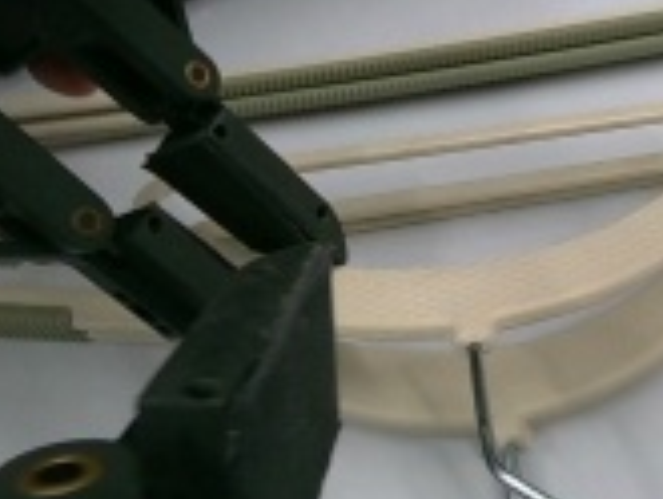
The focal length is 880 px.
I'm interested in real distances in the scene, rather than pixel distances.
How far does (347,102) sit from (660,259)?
121mm

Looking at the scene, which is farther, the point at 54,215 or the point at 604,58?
the point at 604,58

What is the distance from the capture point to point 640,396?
0.19m

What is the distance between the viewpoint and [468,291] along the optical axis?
17.7 cm

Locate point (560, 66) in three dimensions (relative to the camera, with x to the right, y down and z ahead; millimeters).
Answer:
(70, -56, 258)

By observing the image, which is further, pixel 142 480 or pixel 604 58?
pixel 604 58

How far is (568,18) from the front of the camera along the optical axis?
0.27m

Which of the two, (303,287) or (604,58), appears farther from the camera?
(604,58)

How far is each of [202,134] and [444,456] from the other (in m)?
0.09

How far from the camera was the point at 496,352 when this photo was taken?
0.659ft

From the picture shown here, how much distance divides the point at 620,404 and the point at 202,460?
136mm

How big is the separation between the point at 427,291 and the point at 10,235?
76mm

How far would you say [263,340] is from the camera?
3.34 inches

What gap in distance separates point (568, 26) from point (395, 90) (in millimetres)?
56

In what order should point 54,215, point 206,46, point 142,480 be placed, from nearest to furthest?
point 142,480 → point 54,215 → point 206,46

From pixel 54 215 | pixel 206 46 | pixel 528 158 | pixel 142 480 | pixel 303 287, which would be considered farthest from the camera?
pixel 206 46

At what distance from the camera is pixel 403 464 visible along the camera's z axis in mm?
191

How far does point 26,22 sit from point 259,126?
0.10 meters

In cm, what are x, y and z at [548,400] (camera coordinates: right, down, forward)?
(4.8, 3.4, 18.9)

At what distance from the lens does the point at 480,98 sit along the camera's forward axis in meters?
0.26

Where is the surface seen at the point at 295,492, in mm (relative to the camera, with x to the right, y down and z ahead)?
(-3, 24, 89)

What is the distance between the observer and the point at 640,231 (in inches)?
7.15

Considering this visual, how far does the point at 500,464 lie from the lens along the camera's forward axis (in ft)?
0.60
